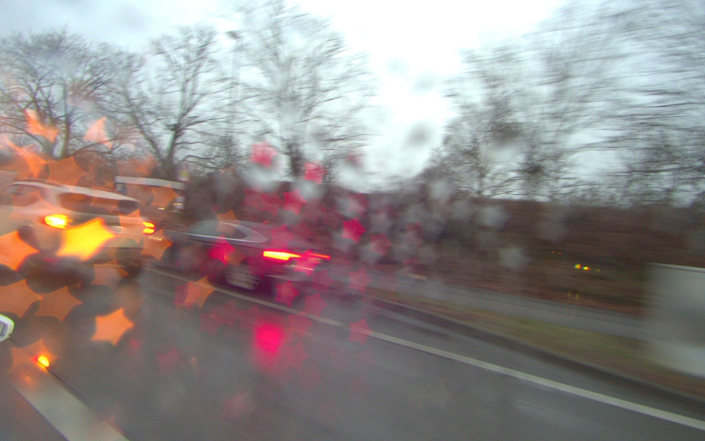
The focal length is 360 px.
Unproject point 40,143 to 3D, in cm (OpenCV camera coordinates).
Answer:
(-2385, -639, 2759)

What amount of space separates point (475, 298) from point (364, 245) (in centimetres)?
531

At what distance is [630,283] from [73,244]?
1244 cm

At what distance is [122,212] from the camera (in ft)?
19.5

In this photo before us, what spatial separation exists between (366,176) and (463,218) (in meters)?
5.63

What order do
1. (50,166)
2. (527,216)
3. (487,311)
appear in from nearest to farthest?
1. (487,311)
2. (527,216)
3. (50,166)

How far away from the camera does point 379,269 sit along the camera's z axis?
1204cm

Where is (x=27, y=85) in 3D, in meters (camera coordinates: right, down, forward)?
(-23.58, -10.08, 26.18)

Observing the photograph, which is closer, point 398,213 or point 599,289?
point 599,289

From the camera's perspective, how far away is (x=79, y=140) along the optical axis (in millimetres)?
24412

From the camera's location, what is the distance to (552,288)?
33.2 feet

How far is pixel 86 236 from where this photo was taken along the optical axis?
5.51m

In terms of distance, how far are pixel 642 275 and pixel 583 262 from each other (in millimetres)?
1493

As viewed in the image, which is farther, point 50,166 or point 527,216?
point 50,166

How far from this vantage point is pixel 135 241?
20.0 ft

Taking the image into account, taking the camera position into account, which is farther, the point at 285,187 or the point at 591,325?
the point at 285,187

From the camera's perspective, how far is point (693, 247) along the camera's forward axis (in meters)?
11.4

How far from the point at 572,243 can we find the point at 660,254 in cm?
233

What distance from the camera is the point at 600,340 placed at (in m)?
6.13

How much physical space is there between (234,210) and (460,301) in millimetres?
14233

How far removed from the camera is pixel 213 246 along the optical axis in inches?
312

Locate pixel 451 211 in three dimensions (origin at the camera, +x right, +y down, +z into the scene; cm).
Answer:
(369, -71, 1368)

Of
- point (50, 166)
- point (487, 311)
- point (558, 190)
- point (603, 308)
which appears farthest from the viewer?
point (558, 190)
